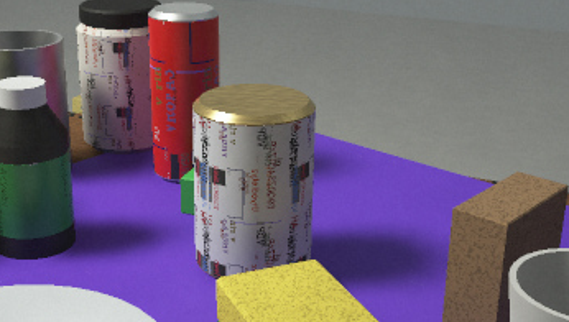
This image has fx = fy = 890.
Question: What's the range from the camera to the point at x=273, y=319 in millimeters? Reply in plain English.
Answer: The estimated depth of the point at x=273, y=319 from the camera is 445 mm.

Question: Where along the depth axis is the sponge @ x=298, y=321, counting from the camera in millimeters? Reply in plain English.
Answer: The picture puts the sponge @ x=298, y=321 at a depth of 444 mm.

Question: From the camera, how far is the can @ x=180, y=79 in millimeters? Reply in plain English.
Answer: In this image, the depth of the can @ x=180, y=79 is roughly 659 mm.

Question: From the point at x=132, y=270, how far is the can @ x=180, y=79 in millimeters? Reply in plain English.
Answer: From the point at x=132, y=270 to the can @ x=180, y=79 it is 165 mm.

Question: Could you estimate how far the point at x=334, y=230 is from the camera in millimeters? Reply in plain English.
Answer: Seen from the camera, the point at x=334, y=230 lies at a depth of 619 mm.

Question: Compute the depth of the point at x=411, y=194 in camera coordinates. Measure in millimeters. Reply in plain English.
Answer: Along the camera's viewing axis, the point at x=411, y=194 is 682 mm out.

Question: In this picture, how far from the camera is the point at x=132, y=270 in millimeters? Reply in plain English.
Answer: Judging by eye, the point at x=132, y=270 is 559 mm from the camera.

